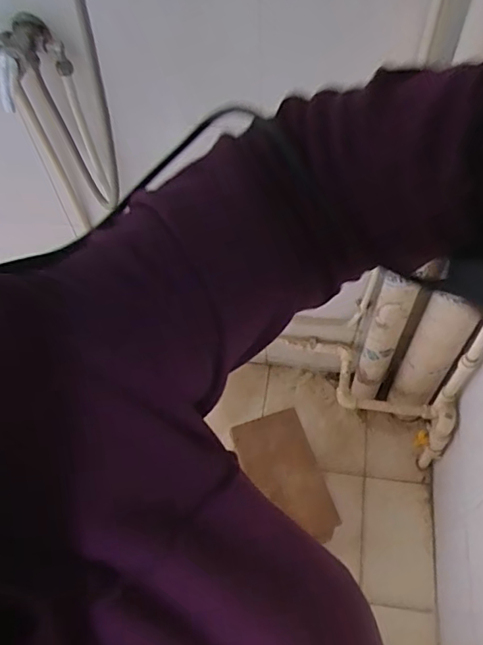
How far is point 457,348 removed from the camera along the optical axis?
113.3 cm

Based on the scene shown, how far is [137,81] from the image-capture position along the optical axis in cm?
128.0

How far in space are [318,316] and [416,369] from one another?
0.906 ft

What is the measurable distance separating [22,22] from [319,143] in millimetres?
779

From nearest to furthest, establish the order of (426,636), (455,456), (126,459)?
(126,459), (426,636), (455,456)

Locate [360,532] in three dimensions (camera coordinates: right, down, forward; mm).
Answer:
(318, 558, 1374)

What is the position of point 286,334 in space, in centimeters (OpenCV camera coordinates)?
(12.6, 3.2, 143.4)

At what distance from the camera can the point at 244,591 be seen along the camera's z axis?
0.236m

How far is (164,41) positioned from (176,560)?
1.138 meters

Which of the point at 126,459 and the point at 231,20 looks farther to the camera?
the point at 231,20

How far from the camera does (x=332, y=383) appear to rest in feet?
5.316

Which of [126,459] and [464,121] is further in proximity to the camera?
[126,459]

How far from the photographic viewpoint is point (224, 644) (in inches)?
8.64

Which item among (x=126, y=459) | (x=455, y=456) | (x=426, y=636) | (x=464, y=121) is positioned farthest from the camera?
(x=455, y=456)

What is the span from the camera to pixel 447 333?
1121 millimetres

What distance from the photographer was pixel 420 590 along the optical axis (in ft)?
4.171

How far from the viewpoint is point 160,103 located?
54.26 inches

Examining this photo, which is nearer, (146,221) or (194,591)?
(194,591)

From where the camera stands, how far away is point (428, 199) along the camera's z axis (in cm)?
19.3

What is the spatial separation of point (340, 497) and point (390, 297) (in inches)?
25.04

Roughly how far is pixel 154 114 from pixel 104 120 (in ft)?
1.552

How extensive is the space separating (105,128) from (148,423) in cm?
91.7

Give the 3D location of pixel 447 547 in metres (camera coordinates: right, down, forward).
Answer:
(0.470, 0.513, 1.170)
